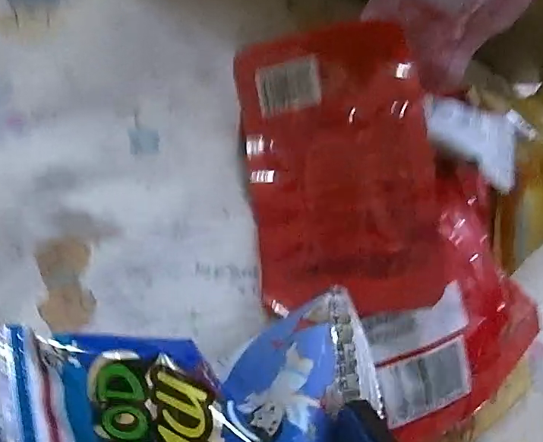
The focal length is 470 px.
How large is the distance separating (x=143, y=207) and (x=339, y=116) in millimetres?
68

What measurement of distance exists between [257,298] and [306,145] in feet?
0.171

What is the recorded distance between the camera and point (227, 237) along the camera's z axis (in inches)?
5.92

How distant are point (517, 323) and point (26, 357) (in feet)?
0.542

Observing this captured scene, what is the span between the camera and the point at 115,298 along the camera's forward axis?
0.426 feet

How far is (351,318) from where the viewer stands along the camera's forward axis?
0.121 meters

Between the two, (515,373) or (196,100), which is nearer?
(196,100)

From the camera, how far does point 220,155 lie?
0.511 ft

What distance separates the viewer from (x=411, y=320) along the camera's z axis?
13.7 centimetres

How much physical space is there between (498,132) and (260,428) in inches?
5.04

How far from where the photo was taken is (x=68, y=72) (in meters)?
0.134

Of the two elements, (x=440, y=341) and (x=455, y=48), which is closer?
(x=440, y=341)

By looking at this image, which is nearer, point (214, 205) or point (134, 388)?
point (134, 388)

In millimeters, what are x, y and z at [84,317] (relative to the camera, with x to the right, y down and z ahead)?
(-53, 27, 125)

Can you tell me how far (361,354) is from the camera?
117 millimetres

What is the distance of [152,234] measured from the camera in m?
0.139

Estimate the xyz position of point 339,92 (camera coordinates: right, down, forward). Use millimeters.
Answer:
(23, -42, 149)
